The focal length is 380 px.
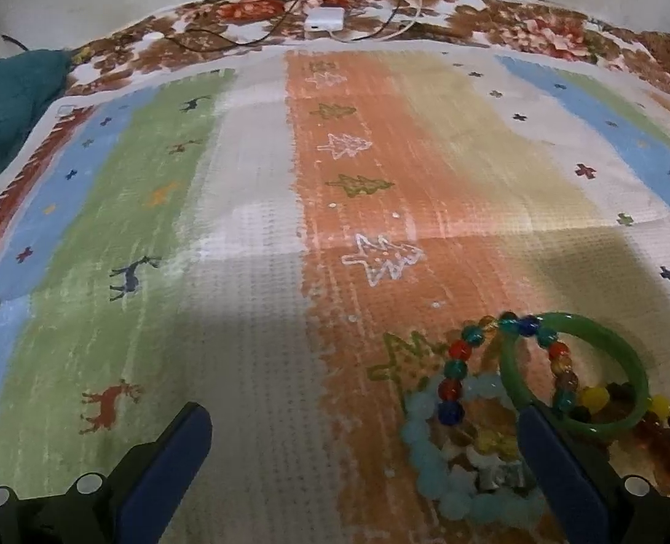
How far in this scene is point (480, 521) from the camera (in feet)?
0.346

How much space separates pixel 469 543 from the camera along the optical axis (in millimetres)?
101

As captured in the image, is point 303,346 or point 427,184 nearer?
point 303,346

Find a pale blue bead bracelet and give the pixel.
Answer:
(444, 485)

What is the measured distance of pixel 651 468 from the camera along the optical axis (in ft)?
0.347

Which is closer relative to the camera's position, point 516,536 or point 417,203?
point 516,536

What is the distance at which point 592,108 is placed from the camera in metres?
0.374

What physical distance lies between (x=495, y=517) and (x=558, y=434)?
53 mm

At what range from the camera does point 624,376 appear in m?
0.140

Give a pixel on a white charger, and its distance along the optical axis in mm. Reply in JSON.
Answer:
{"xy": [324, 17], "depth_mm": 602}

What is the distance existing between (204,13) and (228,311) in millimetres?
775

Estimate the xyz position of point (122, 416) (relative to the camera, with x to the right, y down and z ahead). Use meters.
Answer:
(-0.096, 0.061, 0.140)

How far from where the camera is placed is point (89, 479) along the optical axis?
6.3cm

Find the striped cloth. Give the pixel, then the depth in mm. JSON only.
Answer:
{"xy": [260, 326], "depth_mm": 172}

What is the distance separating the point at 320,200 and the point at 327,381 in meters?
0.122

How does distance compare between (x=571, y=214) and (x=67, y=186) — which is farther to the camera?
(x=67, y=186)

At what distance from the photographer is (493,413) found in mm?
136

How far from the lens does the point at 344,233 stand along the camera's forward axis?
0.213m

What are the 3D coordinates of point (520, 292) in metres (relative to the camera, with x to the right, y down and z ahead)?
(0.096, 0.010, 0.179)

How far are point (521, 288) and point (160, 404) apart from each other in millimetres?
184
